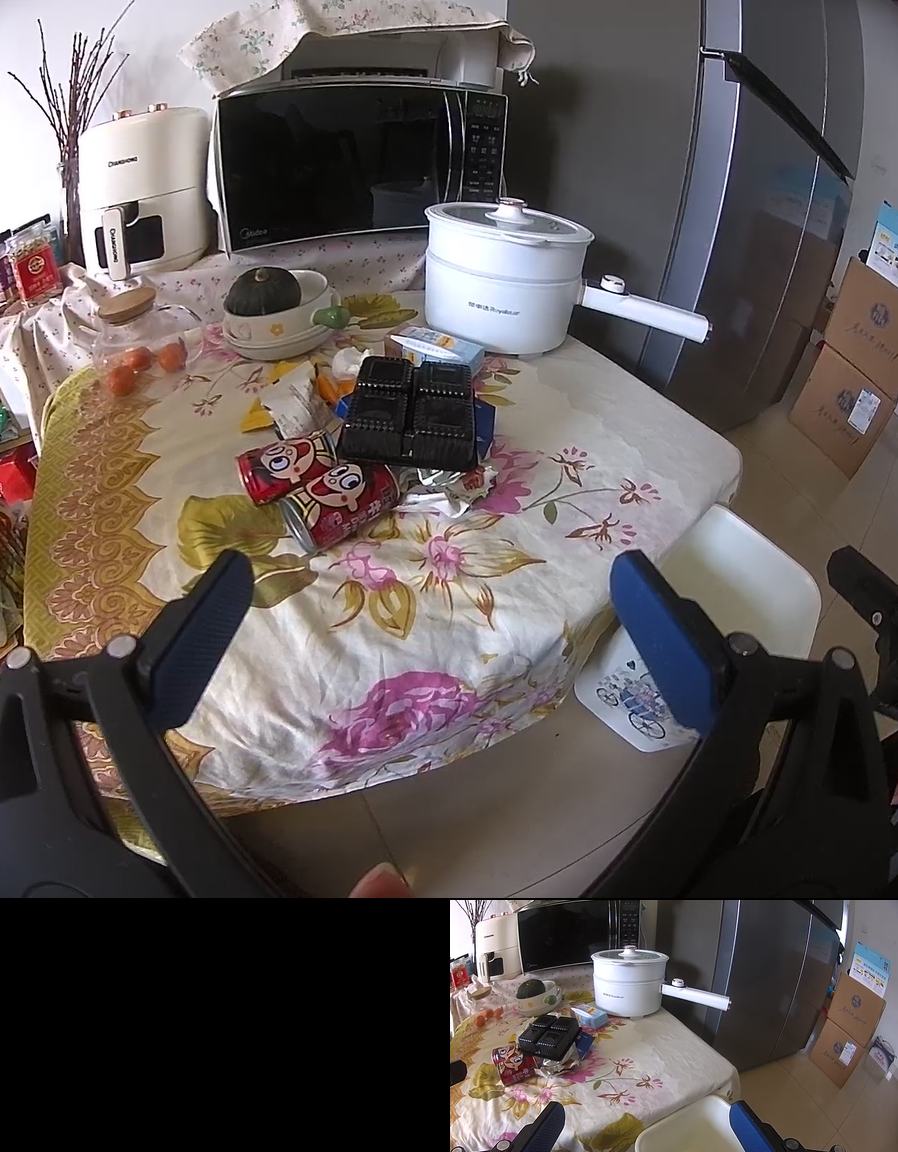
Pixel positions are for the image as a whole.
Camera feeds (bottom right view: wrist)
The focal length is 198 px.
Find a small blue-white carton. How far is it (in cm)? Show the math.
Position in the image: (589, 1015)
Endpoints: (584, 1025), (592, 1006)
Apparent size = √((592 - 584)² + (1025 - 1006)²) = 21 px
True size ≈ 5.7 cm
Distance = focal length × true size / apparent size = 198 × 5.7 / 21 = 53.7 cm
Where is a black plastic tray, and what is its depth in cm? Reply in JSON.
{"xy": [549, 1037], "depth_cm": 34.8}
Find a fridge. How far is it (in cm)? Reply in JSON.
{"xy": [759, 933], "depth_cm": 43.7}
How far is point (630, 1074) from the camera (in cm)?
38.8
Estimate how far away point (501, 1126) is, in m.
0.257
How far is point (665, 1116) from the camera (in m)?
0.360
